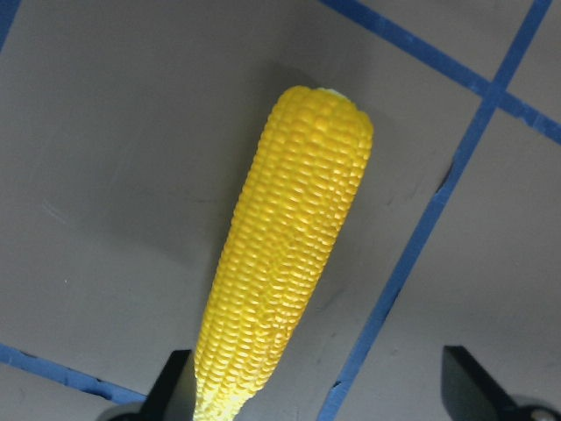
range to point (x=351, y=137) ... 174 mm.
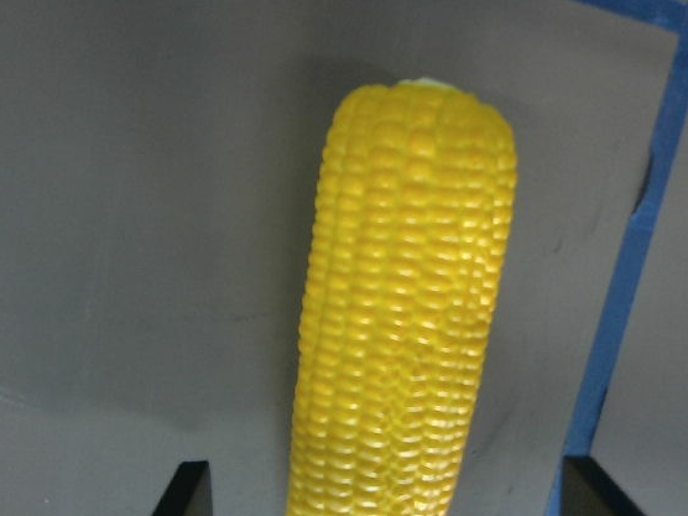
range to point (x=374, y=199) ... 135 mm.
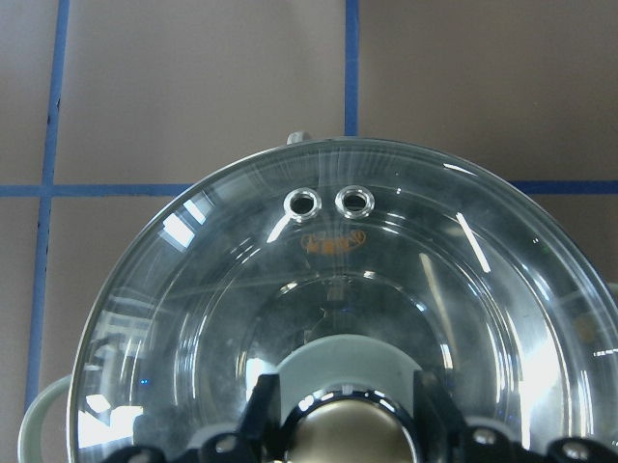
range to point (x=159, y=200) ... 349 mm.
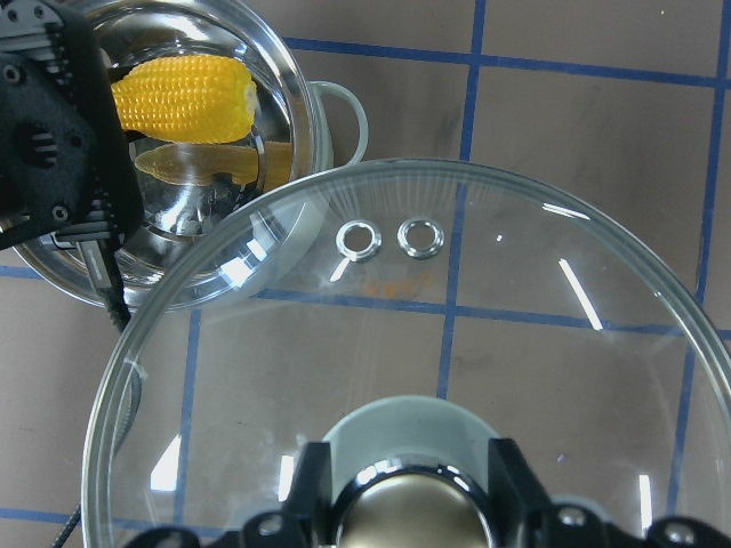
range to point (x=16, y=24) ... 175 mm.
